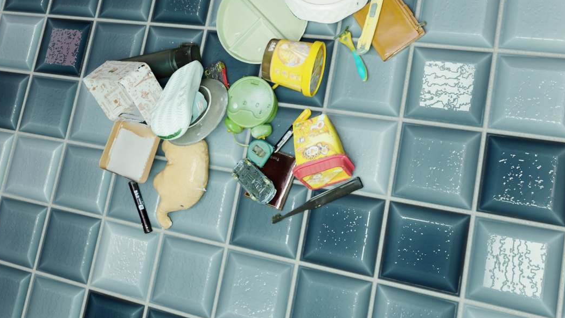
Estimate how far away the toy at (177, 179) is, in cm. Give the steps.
Edge pixels: (166, 140), (166, 229)
Actual span parallel to the image plane ~ 20.2 cm
Span in pixels = 229 - 140 = 89 px
Focal length ~ 490 px
Distance from the camera = focal length * actual span / span in pixels = 490 * 20.2 / 89 = 111.2 cm
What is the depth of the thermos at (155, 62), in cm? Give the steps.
Edge pixels: (120, 61), (192, 43)
Actual span parallel to the image plane ~ 18.2 cm
Span in pixels = sqrt((192 - 120)**2 + (61 - 43)**2) = 74 px
Distance from the camera = focal length * actual span / span in pixels = 490 * 18.2 / 74 = 120.5 cm
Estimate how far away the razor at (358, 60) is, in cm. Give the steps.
Edge pixels: (340, 32), (363, 81)
Actual span parallel to the image plane ~ 11.9 cm
Span in pixels = sqrt((363 - 340)**2 + (81 - 32)**2) = 54 px
Distance from the camera = focal length * actual span / span in pixels = 490 * 11.9 / 54 = 108.0 cm
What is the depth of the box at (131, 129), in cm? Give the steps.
Edge pixels: (118, 61), (142, 183)
Actual span parallel to the image plane ~ 28.7 cm
Span in pixels = sqrt((142 - 118)**2 + (183 - 61)**2) = 124 px
Distance from the camera = focal length * actual span / span in pixels = 490 * 28.7 / 124 = 113.4 cm
